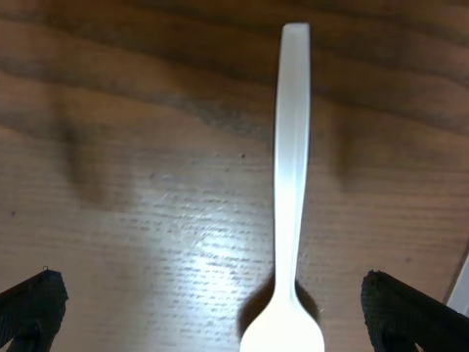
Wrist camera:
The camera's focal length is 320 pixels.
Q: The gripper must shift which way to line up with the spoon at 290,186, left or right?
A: right
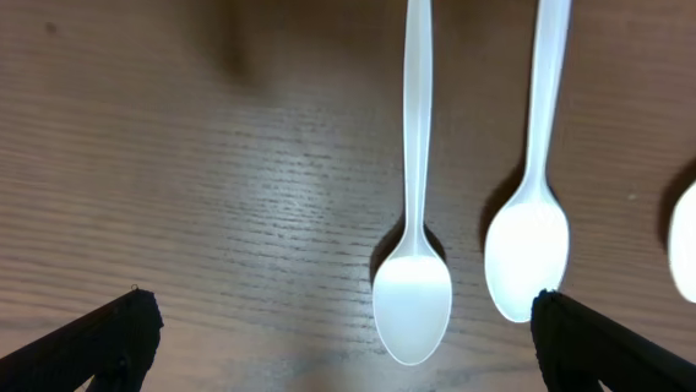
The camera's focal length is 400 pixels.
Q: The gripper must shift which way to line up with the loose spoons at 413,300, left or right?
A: right
